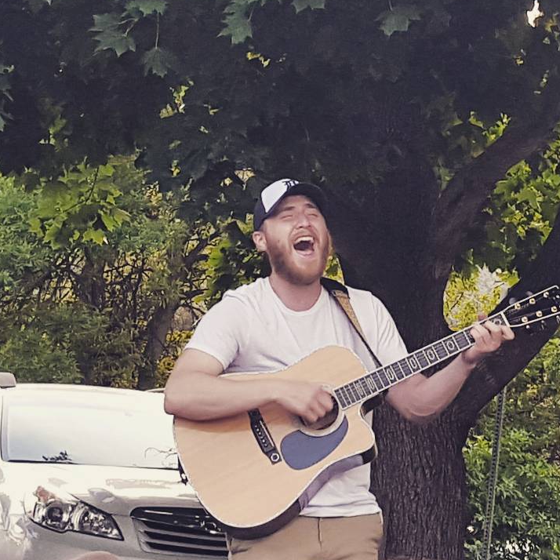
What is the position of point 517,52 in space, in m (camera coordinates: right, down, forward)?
(1.26, -1.21, 7.76)

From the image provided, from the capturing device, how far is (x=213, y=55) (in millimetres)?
6674

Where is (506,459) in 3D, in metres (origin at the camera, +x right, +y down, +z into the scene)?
(2.88, 2.28, 18.51)

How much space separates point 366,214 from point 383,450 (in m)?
1.41

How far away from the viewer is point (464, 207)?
870 cm

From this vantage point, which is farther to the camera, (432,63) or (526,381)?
(526,381)

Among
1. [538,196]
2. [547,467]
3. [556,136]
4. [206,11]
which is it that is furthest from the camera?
[547,467]

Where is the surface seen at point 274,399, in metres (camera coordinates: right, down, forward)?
(-0.02, 0.39, 4.77)

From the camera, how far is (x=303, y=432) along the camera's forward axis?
488cm

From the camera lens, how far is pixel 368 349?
16.6ft

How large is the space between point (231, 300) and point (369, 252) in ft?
11.9

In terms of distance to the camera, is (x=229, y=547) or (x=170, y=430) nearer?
(x=229, y=547)

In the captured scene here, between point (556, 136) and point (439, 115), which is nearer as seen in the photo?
point (439, 115)

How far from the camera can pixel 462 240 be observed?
8899 millimetres

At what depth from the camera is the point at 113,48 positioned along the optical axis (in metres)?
6.43

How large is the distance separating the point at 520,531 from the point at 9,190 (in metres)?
8.72

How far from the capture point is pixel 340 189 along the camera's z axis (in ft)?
27.7

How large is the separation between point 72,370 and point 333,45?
15438mm

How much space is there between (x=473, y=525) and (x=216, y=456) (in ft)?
42.7

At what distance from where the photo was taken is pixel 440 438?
8.60 meters

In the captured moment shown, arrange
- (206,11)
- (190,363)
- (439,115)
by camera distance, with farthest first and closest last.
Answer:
(439,115)
(206,11)
(190,363)

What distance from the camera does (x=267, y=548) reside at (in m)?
4.78

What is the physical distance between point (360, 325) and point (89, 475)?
2959 mm
